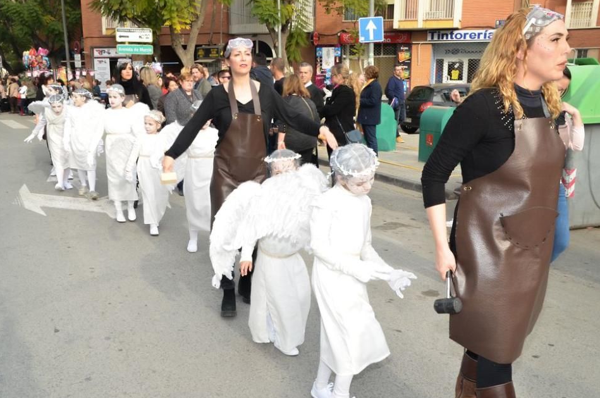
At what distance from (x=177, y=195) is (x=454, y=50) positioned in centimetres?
2346

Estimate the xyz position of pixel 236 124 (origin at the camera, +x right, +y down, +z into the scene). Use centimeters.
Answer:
(-45, -52, 414)

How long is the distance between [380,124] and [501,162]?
10.2 metres

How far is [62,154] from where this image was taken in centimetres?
868

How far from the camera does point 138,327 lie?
4160 mm

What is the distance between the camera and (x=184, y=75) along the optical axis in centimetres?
783

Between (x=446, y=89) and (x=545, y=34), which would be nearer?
(x=545, y=34)

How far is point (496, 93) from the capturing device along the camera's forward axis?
2.24 metres

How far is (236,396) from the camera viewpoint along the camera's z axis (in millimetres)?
3264

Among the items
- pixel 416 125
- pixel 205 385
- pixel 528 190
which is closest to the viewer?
pixel 528 190

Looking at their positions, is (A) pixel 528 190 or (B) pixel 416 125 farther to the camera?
(B) pixel 416 125

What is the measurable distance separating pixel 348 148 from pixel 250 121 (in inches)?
53.7

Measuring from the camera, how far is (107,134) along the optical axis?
289 inches

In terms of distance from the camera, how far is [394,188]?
916 centimetres

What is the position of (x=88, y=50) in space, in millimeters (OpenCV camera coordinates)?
(-12683, -8897, 35371)

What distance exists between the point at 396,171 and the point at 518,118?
306 inches

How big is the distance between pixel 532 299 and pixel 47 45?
136ft

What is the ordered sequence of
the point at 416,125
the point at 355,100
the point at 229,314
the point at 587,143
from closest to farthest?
the point at 229,314 < the point at 587,143 < the point at 355,100 < the point at 416,125

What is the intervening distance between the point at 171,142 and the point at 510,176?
4479 millimetres

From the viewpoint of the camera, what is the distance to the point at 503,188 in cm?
220

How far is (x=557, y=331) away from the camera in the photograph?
4064 mm

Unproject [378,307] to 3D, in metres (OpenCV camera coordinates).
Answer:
(0.59, 0.82, 4.48)

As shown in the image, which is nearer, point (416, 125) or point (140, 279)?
point (140, 279)
